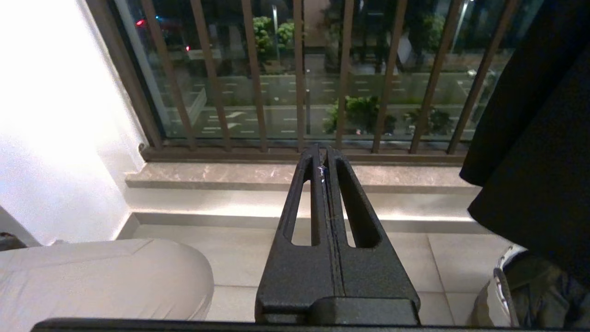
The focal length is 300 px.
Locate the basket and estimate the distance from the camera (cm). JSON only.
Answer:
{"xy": [502, 286], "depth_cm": 68.7}

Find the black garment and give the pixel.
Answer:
(534, 138)

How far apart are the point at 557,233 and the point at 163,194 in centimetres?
110.9

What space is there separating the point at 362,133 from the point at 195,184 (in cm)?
59.5

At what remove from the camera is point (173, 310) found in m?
0.363

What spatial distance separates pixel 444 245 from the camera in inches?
43.94

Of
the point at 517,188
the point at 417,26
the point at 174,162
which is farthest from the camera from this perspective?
the point at 174,162

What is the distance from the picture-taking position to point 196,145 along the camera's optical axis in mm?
1050

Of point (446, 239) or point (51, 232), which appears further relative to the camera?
point (446, 239)

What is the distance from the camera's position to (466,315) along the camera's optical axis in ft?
3.085

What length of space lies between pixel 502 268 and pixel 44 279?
2.832 feet

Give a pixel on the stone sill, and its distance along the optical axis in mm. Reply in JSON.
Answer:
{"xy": [230, 175], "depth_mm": 1040}

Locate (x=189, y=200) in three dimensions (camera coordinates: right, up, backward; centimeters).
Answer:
(-40.0, -11.7, -113.5)

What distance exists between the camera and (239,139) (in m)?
1.064

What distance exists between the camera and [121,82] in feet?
3.030

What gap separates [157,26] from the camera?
2.704 feet

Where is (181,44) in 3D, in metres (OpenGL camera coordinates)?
(-0.327, 0.356, -0.861)

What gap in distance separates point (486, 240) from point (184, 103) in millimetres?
1179

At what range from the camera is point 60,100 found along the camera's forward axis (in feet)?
2.717

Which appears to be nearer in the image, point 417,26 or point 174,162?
point 417,26
